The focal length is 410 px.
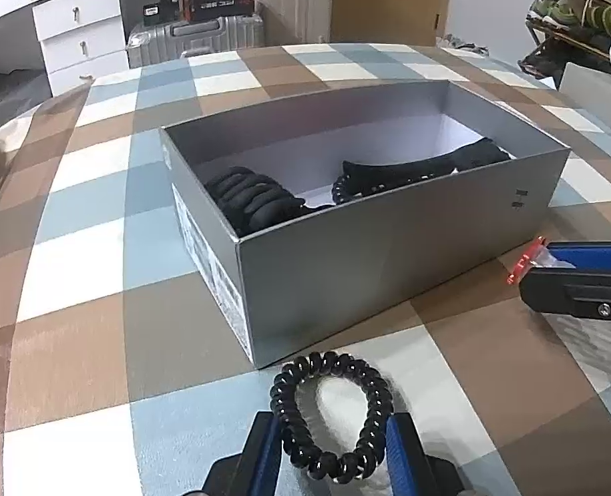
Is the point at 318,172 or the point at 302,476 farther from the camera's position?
the point at 318,172

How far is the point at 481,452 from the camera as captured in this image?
126 millimetres

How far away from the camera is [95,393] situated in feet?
0.472

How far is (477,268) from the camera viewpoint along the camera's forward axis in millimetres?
199

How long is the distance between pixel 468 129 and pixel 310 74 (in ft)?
0.784

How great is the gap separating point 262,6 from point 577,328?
162.2 centimetres

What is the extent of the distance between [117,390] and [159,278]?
6.2 cm

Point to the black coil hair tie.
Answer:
(328,415)

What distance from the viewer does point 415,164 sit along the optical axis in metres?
0.226

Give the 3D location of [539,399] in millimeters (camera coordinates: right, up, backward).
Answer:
(97, -59, -142)

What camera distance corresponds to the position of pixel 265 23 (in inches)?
57.45

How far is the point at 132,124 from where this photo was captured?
1.105 ft

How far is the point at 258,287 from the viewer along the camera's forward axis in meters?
0.127

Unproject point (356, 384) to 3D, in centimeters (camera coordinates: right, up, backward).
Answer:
(1.9, -5.0, -14.5)

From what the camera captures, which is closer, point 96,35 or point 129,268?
point 129,268

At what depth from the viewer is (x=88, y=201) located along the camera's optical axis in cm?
24.7

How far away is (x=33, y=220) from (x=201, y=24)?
124.2 cm

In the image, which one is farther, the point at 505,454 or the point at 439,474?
the point at 505,454
